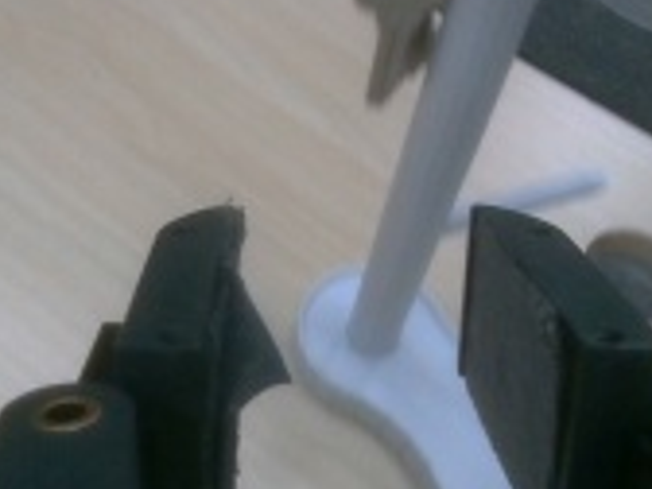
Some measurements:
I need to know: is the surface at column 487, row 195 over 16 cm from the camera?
Yes.
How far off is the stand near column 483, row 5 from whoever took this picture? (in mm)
Close to 194 mm.
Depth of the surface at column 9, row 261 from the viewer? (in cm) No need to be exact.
It's 33 cm away.
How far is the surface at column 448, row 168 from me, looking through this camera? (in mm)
I'd estimate 229 mm.
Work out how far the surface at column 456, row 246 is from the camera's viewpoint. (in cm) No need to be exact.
It's roughly 36 cm from the lens.
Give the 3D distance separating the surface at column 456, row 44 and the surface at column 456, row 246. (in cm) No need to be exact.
Looks like 17 cm.
